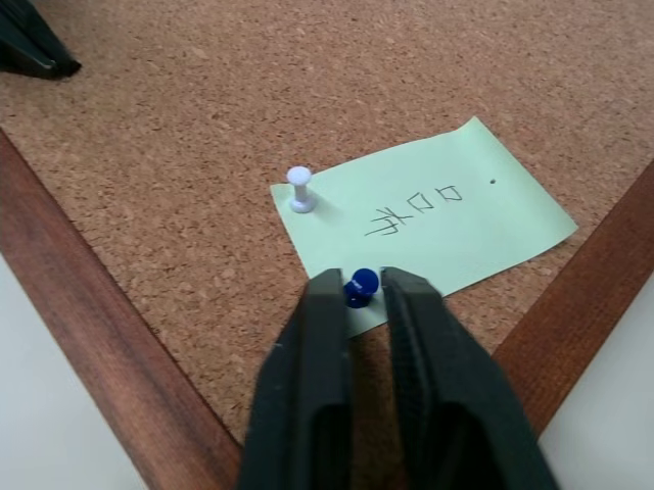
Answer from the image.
[INFO] line length the green note located at (424, 218) to the dark blue pushpin located at (358, 287): 3.3 centimetres
[INFO] camera-to-green note located at (424, 218) distance: 11.6 centimetres
[INFO] the dark blue pushpin located at (358, 287) depth estimate: 9.7 centimetres
[INFO] the white pushpin located at (298, 188) depth from viewpoint: 10.9 centimetres
[INFO] distance camera to the point at (484, 22): 16.7 centimetres
